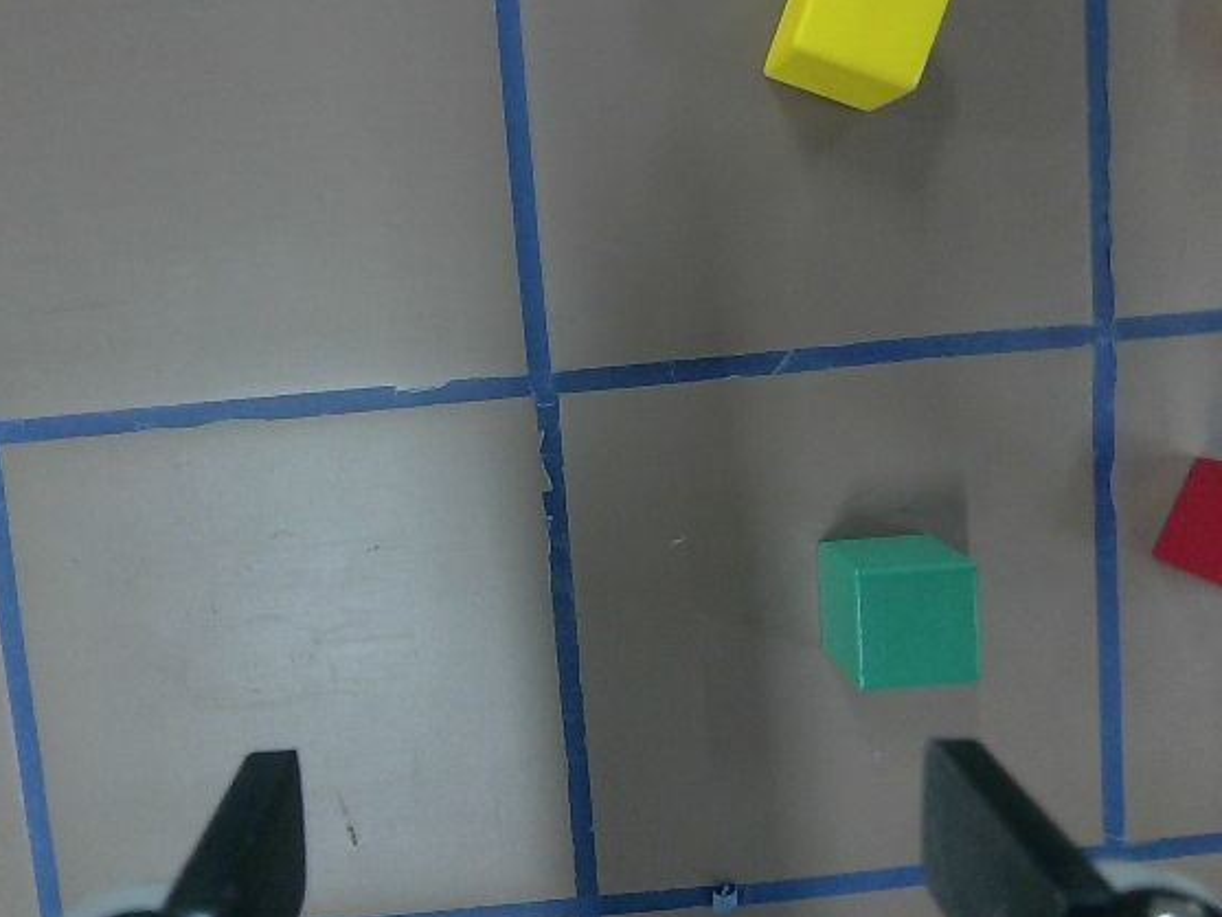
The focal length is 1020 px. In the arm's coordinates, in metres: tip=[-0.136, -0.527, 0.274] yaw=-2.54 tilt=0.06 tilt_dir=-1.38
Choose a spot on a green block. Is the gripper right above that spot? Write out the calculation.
Green block: at (898, 595)
Where the gripper would land: (545, 498)
Error right in the picture ≈ 0.135 m
Error up in the picture ≈ -0.035 m
Picture right, in the arm's axes = (cos(yaw), sin(yaw)) = (cos(-2.54), sin(-2.54)) = (-0.824, -0.566)
Picture up, in the arm's axes = (-sin(yaw), cos(yaw)) = (0.566, -0.824)
Move = error right × picture right + error up × picture up = 0.135 × (-0.824, -0.566) + (-0.035) × (0.566, -0.824) = (-0.131, -0.048) m
Target = tip + move = (-0.136, -0.527) + (-0.131, -0.048) = (-0.267, -0.575) m
Distance to move = √((-0.131)² + (-0.048)²) = 0.140 m
Lined up (within 0.02 m)? 0.140 ≥ 0.02, so no
